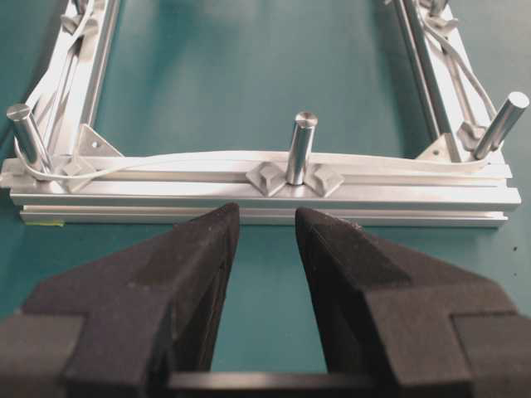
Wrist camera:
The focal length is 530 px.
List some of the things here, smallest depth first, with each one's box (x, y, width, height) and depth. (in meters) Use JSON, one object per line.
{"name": "metal cylindrical peg", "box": [7, 104, 45, 68], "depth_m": 0.275}
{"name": "metal cylindrical peg", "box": [286, 112, 32, 73], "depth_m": 0.276}
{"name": "metal cylindrical peg", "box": [474, 92, 55, 67], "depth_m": 0.297}
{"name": "white cable", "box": [15, 145, 197, 36], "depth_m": 0.321}
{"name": "aluminum frame", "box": [0, 0, 521, 226], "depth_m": 0.332}
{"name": "white cable", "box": [26, 0, 69, 109], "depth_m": 0.350}
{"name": "white cable", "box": [415, 0, 82, 119], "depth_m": 0.379}

